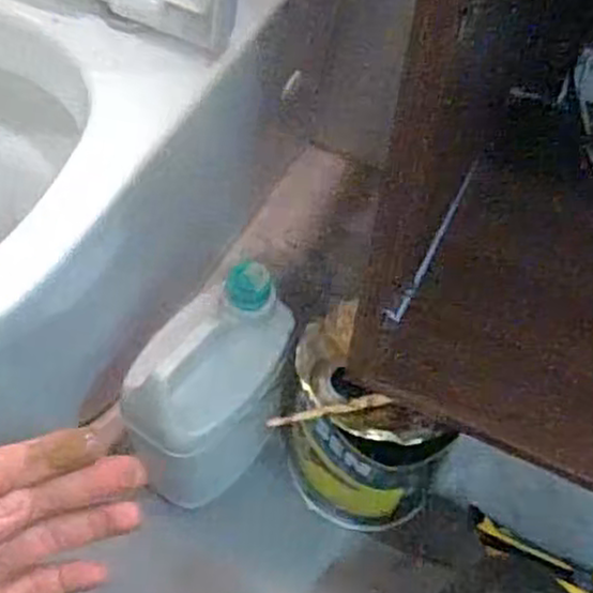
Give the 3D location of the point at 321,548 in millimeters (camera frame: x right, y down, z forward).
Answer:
(26, 258, 817)

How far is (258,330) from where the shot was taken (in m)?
0.719

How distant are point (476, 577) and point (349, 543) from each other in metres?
0.129

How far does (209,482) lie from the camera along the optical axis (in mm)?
831

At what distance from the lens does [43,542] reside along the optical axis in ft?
1.143

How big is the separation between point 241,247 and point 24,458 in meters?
0.656

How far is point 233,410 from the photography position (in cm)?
71.5

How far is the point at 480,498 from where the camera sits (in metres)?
0.919

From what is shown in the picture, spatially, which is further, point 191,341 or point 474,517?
point 474,517

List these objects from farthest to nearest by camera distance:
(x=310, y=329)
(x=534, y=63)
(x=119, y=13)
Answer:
1. (x=534, y=63)
2. (x=310, y=329)
3. (x=119, y=13)

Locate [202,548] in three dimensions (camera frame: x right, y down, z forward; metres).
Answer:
(-0.096, 0.258, 0.815)

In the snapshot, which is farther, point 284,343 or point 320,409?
point 284,343

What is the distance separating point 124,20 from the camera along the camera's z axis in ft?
2.090

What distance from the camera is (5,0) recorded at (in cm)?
66.9

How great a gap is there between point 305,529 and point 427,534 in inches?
4.92

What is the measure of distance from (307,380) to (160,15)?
32.3cm

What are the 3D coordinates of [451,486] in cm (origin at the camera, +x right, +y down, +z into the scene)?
(18.1, 22.2, 92.7)

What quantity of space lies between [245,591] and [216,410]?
225 millimetres

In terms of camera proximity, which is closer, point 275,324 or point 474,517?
point 275,324

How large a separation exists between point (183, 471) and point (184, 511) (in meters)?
0.040

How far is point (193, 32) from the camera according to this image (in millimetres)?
598

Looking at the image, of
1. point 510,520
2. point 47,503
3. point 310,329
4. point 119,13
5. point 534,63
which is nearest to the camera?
point 47,503

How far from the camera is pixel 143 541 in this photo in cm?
80.3
